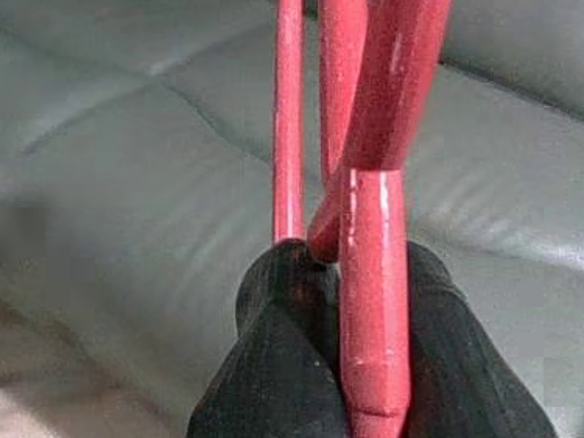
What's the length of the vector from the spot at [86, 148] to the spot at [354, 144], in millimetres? about 570 mm
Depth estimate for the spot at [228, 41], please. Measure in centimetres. about 79.9 cm
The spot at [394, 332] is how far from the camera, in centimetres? about 6.2 cm
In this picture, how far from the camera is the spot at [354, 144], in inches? about 2.5 in
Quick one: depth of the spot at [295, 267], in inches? about 3.1 in
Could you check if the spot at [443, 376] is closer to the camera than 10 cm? yes
